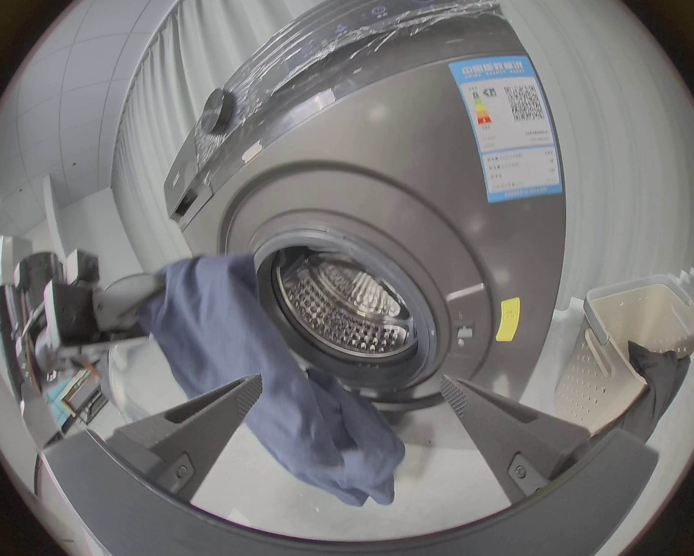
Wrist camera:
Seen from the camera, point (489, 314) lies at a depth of seventeen centimetres.
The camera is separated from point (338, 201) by eighteen centimetres.
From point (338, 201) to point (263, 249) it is thirteen centimetres.
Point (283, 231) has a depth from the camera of twenty-three centimetres.
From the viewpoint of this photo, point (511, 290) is fourteen centimetres away.
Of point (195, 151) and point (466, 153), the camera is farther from point (195, 151).
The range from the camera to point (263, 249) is twenty-five centimetres.
